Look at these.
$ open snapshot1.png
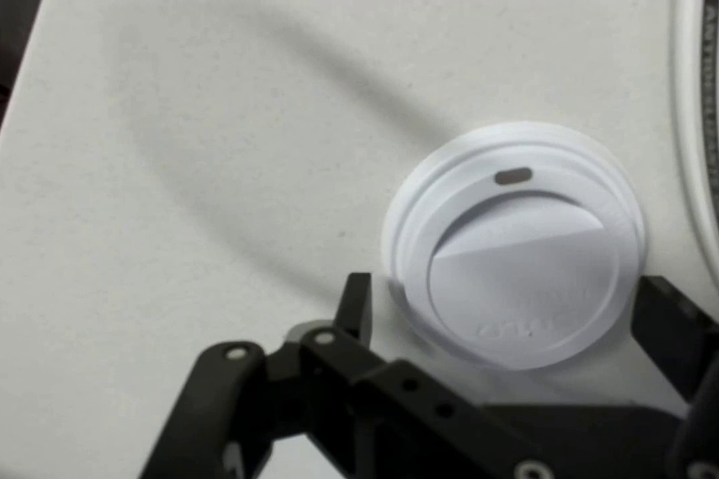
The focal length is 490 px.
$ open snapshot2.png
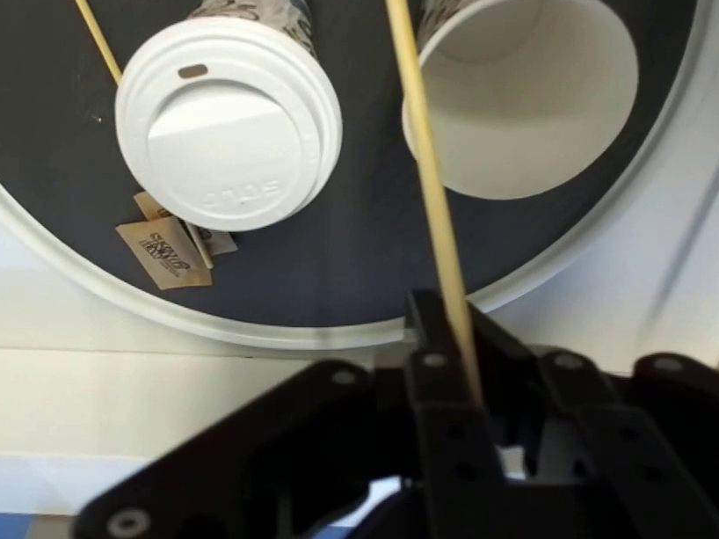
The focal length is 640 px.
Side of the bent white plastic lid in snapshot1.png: right.
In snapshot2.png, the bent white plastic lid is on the left.
